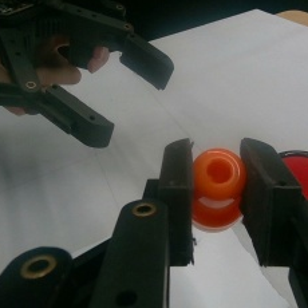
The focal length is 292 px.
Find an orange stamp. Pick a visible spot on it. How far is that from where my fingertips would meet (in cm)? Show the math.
Where the fingertips would meet: at (214, 163), depth: about 11.2 cm
Orange stamp: at (217, 184), depth: about 9.2 cm
Ahead = object depth - fingertip depth = 9.2 - 11.2 = -2.0 cm
Right of the fingertips: about 0.0 cm
Down from the fingertips: about 0.5 cm
Distance = sqrt(ahead^2 + right^2 + down^2) = sqrt((-2.0)^2 + 0.0^2 + 0.5^2) = 2.1 cm
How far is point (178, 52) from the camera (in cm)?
46.0
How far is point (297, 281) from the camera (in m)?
0.071
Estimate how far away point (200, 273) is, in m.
0.192
